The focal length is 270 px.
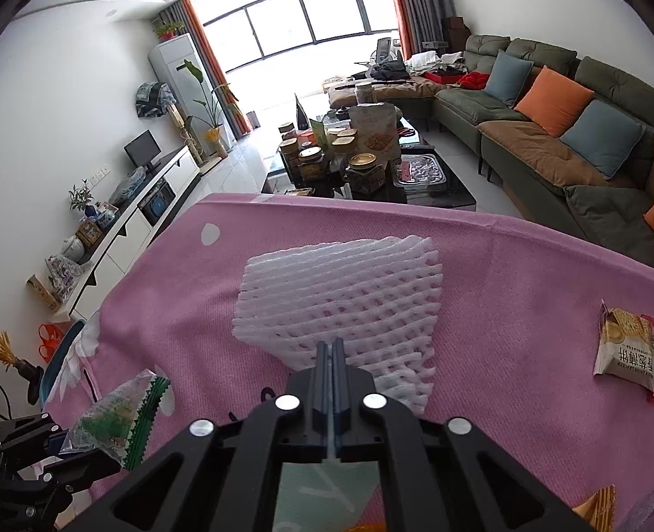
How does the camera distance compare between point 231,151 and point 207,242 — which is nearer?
point 207,242

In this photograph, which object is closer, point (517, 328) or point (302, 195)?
point (517, 328)

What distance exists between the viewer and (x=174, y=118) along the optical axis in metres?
2.299

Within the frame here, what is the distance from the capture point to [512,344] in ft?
0.377

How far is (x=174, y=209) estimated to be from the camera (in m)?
2.090

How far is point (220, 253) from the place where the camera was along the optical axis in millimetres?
231

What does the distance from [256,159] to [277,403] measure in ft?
8.960

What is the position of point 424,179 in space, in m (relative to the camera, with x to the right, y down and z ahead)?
(0.299, -0.268, 0.778)

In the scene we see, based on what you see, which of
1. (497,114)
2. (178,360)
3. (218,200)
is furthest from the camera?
(497,114)

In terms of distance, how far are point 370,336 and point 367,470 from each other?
6.6 centimetres

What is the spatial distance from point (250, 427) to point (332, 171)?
0.901 metres

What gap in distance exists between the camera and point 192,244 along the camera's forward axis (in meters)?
0.255

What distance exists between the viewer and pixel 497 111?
1.145 meters

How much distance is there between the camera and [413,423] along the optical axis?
63 mm

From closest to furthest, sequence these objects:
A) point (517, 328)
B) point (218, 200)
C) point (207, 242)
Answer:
point (517, 328) < point (207, 242) < point (218, 200)

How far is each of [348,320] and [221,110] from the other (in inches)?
137.11

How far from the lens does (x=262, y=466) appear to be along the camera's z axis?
49 mm

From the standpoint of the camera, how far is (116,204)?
5.497 ft

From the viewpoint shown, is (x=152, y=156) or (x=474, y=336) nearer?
(x=474, y=336)

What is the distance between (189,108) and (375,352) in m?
3.345

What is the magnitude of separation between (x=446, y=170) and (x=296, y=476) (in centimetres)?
88.8

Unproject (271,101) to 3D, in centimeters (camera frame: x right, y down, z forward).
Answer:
(-90.4, -270.6, 382.8)

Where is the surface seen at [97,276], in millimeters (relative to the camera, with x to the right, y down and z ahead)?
(-1417, 34, 1251)
